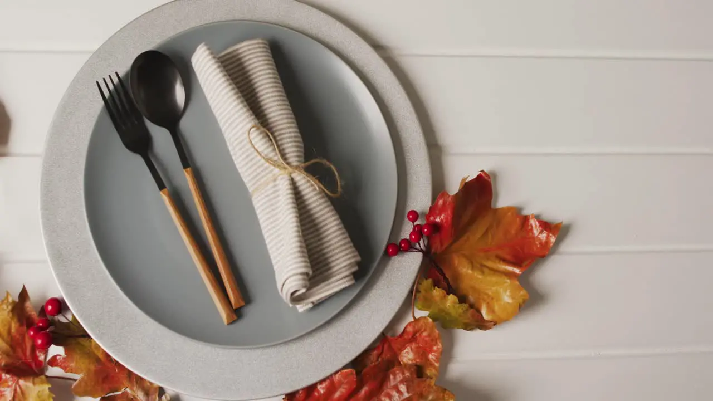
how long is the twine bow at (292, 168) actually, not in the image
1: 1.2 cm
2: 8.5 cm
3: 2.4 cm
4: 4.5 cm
2: 8.5 cm
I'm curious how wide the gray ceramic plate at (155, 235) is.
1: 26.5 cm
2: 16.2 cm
1: 26.5 cm
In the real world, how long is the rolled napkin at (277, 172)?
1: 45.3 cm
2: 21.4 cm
2: 21.4 cm
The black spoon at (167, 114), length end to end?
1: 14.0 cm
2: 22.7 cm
2: 22.7 cm
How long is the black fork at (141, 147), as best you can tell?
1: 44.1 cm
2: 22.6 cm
2: 22.6 cm
